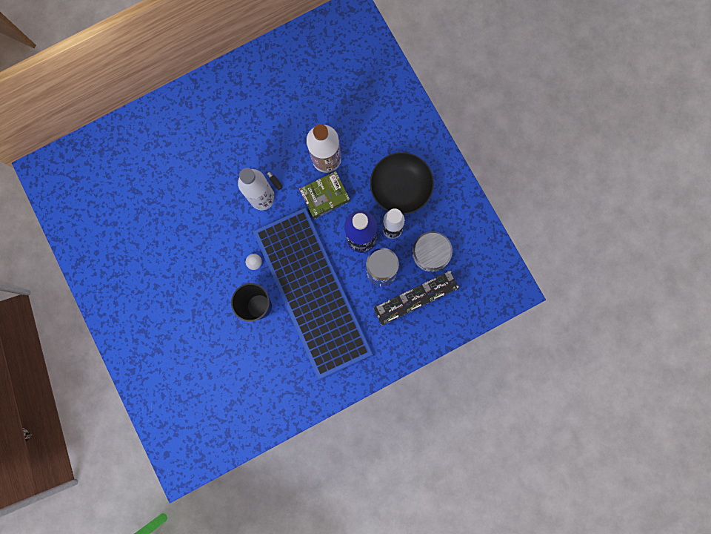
I want to know how far the cup at (x=250, y=302) is from the camera. Give it in feet. Format: JSON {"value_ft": 4.6}
how far away is the box at (x=415, y=297) from the camera in this shot
Give it in feet. Format: JSON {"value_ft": 4.5}
How much distance lies between the bowl at (x=401, y=182) and the cup at (x=250, y=302), point to point in feet? Format: JSON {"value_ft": 1.4}
Based on this photo, what's the distance between the bottle at (x=393, y=224) and the box at (x=415, y=297) in feet? Format: JSON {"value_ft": 0.6}
Where along the depth axis is the bowl at (x=401, y=182), counting from the camera in feet? Format: JSON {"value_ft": 4.7}
